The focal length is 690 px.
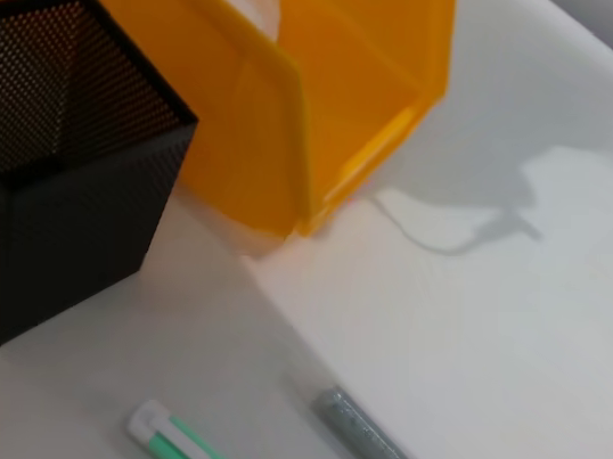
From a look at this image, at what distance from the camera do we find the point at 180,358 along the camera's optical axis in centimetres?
30.8

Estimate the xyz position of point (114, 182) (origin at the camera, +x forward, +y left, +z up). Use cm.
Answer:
(23.2, 6.4, 1.6)

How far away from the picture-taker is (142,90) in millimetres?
256

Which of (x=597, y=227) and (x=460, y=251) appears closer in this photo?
(x=460, y=251)

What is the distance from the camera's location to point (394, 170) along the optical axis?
434 mm

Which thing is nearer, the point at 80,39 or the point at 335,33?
the point at 80,39

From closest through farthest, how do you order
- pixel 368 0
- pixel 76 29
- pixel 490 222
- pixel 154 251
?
1. pixel 76 29
2. pixel 154 251
3. pixel 368 0
4. pixel 490 222

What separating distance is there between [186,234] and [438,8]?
17.2 cm

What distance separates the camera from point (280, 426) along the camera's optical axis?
310mm

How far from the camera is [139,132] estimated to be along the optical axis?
269 millimetres

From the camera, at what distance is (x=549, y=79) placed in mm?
561

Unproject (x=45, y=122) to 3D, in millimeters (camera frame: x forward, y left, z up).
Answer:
(302, 114, 47)

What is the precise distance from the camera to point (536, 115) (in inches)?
20.71

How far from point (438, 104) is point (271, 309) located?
0.728 feet

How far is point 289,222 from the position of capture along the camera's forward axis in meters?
0.318

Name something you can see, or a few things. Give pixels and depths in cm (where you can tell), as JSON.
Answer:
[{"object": "yellow trash can", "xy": [317, 98], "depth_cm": 41.7}, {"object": "black mesh pen holder", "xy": [32, 166]}, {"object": "grey glue", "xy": [377, 452], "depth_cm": 31.8}]

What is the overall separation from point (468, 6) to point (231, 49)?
0.356 meters

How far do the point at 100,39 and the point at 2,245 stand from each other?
8.8 cm
